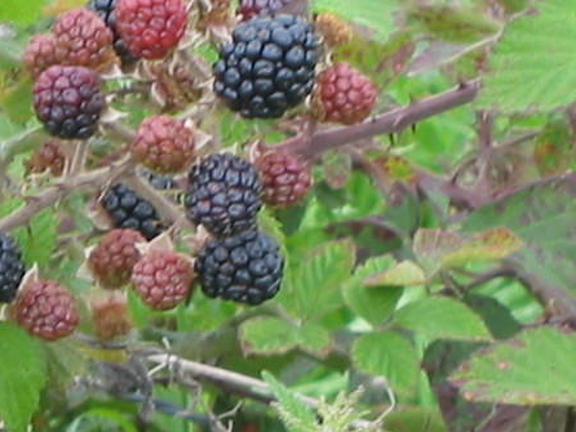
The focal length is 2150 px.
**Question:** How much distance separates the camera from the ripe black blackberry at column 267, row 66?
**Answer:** approximately 37.5 cm

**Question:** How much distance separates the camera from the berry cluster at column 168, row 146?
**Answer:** approximately 38.3 cm

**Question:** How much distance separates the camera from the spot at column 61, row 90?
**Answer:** approximately 38.4 cm

